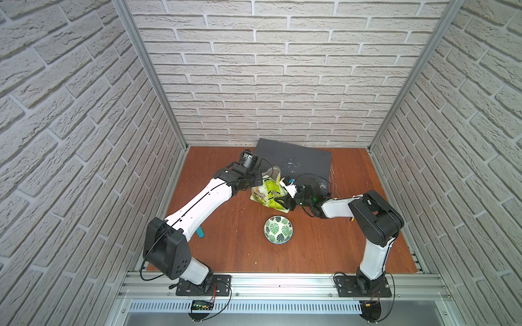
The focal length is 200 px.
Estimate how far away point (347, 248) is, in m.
0.850
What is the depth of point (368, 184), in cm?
106.2
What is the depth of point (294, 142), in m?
1.247
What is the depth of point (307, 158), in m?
1.150
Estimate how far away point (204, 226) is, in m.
0.901
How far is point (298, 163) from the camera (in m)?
1.099
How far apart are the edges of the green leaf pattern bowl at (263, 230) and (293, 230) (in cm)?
13.0
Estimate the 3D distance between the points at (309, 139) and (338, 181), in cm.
32.7
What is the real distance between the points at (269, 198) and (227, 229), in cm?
23.5
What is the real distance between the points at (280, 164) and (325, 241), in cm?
44.8
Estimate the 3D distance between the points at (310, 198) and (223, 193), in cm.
37.8
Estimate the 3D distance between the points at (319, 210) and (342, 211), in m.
0.116
